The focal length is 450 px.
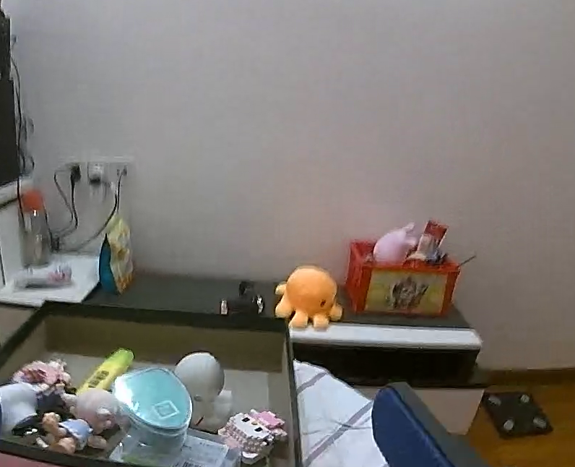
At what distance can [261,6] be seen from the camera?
4.177ft

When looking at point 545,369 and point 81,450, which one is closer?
point 81,450

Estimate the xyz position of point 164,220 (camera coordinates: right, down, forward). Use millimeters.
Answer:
(-406, -46, 1438)

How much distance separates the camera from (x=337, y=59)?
4.365 ft

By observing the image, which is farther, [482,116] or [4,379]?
[482,116]

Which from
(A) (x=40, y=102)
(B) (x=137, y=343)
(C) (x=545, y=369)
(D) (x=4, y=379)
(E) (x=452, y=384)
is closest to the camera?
(D) (x=4, y=379)

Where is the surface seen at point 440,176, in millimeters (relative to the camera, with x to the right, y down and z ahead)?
(524, -191, 1444)

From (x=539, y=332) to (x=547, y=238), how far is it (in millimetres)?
396

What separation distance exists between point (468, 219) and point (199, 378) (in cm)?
135.8

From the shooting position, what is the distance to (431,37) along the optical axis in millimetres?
1321

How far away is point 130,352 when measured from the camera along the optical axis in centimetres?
43.4

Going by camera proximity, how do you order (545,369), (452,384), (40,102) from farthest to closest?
1. (545,369)
2. (40,102)
3. (452,384)

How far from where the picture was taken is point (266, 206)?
4.730ft

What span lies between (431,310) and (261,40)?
38.44 inches

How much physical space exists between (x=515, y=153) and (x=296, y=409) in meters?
1.43

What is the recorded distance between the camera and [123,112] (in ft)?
4.39

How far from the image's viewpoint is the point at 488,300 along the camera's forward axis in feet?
5.16

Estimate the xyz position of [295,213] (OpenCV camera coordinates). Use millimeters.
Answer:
(25, -64, 1452)

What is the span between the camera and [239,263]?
1490 mm

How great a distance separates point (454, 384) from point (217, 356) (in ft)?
3.18

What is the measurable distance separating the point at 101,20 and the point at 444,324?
143.8cm

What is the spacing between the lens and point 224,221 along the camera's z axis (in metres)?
1.45

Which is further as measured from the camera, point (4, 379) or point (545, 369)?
point (545, 369)
